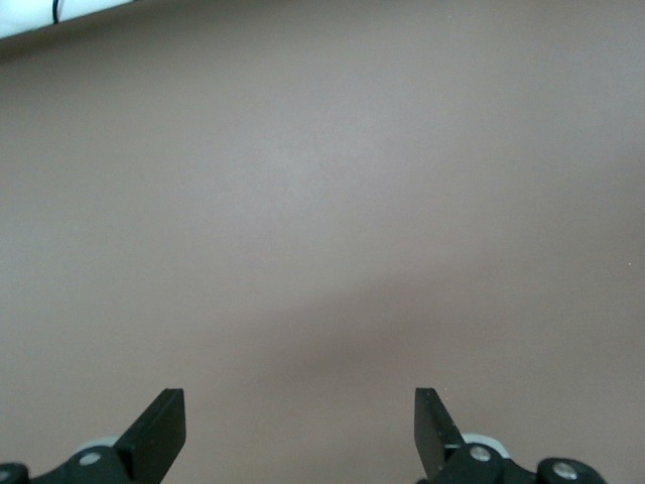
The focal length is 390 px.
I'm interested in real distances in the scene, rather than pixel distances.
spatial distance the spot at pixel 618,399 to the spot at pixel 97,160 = 87.9 cm
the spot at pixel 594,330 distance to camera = 60.1 cm
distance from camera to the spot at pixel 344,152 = 57.6 cm
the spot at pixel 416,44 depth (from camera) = 56.4 cm
